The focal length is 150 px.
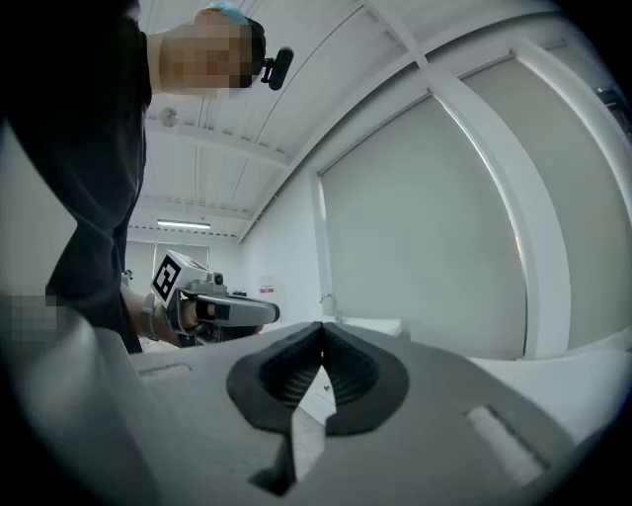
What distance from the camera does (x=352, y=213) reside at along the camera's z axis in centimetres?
143.9

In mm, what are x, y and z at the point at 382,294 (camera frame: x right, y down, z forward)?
(524, 372, 1140)

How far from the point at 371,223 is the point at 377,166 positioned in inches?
21.81

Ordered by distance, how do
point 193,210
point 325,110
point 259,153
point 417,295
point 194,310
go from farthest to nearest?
point 193,210 → point 259,153 → point 325,110 → point 417,295 → point 194,310

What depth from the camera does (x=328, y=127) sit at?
52.63 inches

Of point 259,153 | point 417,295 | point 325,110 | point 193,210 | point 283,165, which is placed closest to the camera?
point 417,295

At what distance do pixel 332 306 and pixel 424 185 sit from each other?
136.1cm

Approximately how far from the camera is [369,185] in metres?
1.304

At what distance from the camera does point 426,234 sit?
0.930m

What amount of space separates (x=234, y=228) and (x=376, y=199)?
10.464 feet

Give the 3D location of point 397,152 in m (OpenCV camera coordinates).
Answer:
(0.695, -0.843, 1.095)

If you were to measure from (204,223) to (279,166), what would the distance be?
2.231 metres

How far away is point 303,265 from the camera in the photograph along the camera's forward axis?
1720mm

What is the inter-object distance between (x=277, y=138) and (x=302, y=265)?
153.8 centimetres

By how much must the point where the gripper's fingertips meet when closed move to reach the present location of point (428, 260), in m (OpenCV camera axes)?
(0.772, 0.030, 0.801)

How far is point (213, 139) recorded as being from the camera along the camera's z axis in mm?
1188

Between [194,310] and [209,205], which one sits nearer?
[194,310]

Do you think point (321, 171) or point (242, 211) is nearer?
point (321, 171)

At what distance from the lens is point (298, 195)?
6.243 ft

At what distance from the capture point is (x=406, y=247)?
103.4cm

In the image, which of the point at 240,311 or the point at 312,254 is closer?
the point at 240,311

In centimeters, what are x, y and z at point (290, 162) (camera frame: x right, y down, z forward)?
(-35.7, -110.9, 176.0)

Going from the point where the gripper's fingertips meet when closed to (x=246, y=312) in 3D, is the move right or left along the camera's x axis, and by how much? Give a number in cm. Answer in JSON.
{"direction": "left", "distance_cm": 7.8}

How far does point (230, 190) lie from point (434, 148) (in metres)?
2.694

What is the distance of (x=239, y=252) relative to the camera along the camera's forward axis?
11.565 feet

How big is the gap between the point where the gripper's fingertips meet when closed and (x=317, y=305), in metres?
1.497

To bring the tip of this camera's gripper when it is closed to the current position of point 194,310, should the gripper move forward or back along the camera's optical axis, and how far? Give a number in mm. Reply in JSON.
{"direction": "forward", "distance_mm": 37}
